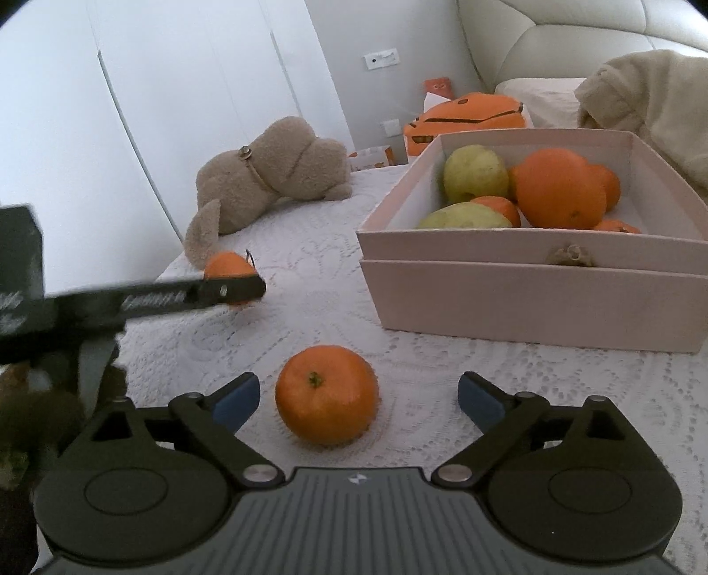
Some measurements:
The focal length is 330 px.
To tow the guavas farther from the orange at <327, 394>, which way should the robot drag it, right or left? Right
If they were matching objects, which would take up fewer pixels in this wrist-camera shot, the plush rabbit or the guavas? The plush rabbit
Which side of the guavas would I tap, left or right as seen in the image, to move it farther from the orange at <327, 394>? Left
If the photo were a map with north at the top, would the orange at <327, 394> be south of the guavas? Yes
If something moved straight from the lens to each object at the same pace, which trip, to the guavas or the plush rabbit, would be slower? The plush rabbit
